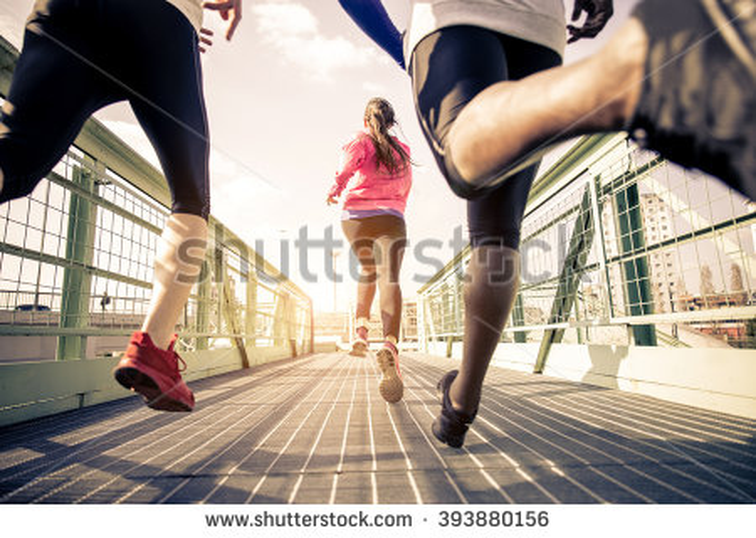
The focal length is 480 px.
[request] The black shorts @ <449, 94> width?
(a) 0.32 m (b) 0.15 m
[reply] (a) 0.32 m
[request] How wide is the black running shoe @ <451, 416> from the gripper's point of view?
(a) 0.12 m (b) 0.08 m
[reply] (a) 0.12 m
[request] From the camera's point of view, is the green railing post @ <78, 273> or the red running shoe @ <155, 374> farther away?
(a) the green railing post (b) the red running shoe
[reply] (a) the green railing post
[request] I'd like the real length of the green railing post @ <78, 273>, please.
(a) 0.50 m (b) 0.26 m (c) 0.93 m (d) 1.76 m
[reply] (c) 0.93 m
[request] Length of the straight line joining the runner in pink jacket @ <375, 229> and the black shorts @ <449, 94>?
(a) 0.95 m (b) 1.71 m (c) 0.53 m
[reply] (b) 1.71 m
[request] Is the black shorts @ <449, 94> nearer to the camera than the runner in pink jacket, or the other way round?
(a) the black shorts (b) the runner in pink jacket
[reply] (a) the black shorts
